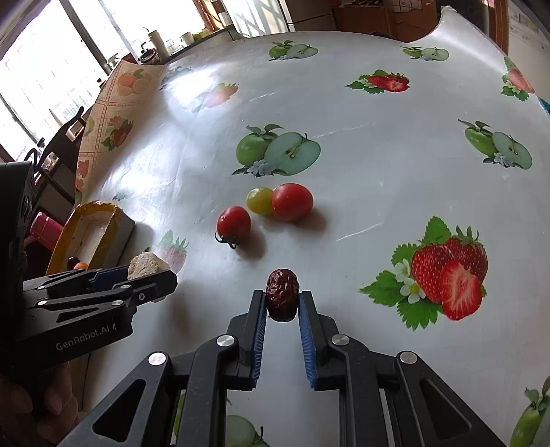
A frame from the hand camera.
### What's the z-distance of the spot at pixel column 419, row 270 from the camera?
Roughly 12.3 cm.

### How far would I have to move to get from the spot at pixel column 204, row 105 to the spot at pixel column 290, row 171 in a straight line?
Roughly 20.7 cm.

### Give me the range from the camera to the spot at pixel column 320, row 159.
Roughly 20.9 cm.

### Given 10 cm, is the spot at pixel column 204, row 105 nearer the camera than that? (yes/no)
No.

